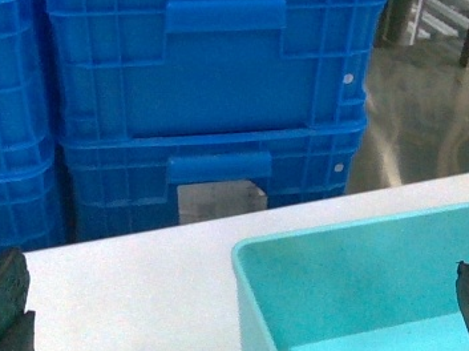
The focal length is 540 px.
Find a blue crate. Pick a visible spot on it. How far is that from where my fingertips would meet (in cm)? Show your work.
Where the fingertips would meet: pixel (252, 255), depth ≈ 10.0 cm
Blue crate: pixel (199, 53), depth ≈ 49.3 cm
Ahead = object depth − fingertip depth = 49.3 − 10.0 = 39.3 cm
Right of the fingertips ≈ -1.4 cm
Down from the fingertips ≈ -9.6 cm
Straight-line distance = √(ahead² + right² + down²) = √(39.3² + (-1.4)² + (-9.6)²) = 40.5 cm
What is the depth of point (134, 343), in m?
0.39
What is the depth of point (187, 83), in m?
0.51
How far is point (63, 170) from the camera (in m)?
0.58
